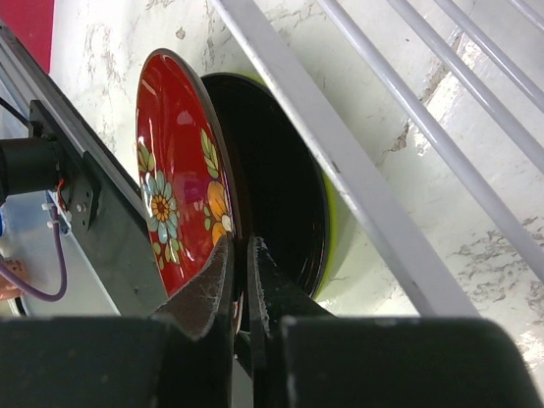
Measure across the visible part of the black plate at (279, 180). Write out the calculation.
Real span ≈ 11.2 cm
Opposite edges: (245, 76), (318, 289)
Span in pixels = √((318 - 245)² + (289 - 76)²) = 225 px
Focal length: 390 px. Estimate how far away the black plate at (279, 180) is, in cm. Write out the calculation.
Depth = focal length × real span / span in pixels = 390 × 11.2 / 225 = 19.4 cm
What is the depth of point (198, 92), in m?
0.14
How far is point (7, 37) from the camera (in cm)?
57.9
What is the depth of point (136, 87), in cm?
31.8
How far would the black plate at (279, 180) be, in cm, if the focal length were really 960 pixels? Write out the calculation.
Depth = focal length × real span / span in pixels = 960 × 11.2 / 225 = 47.8 cm
